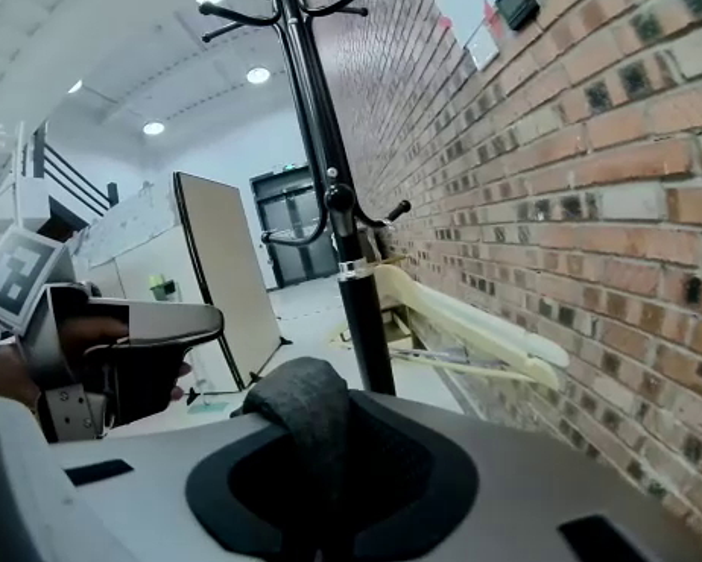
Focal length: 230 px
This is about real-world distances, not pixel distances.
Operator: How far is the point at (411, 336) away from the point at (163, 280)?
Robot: Around 73 in, point to point.
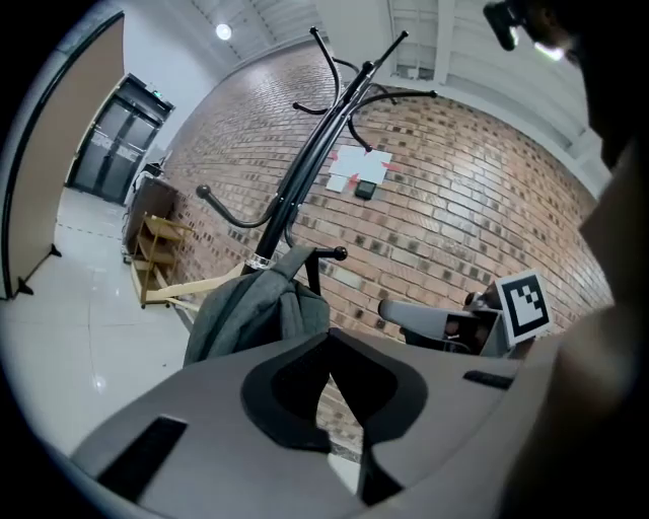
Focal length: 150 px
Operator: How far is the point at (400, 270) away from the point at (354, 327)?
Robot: Around 12 in, point to point.
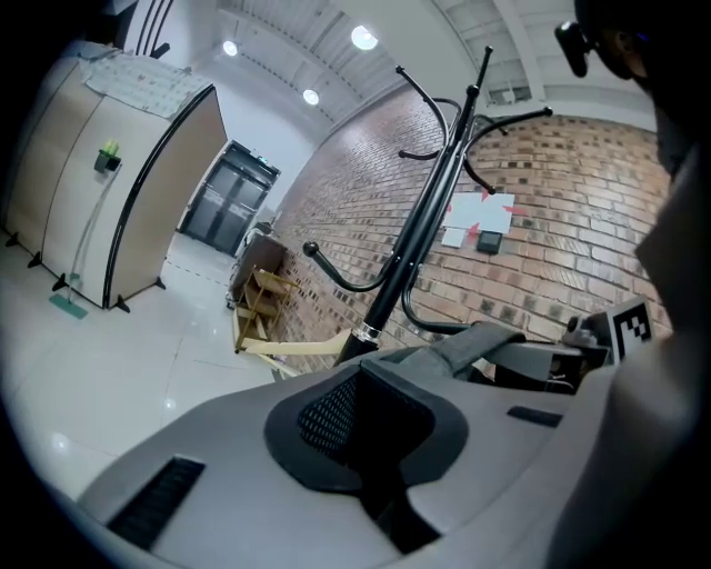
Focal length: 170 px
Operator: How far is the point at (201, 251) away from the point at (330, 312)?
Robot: Around 142 in, point to point.
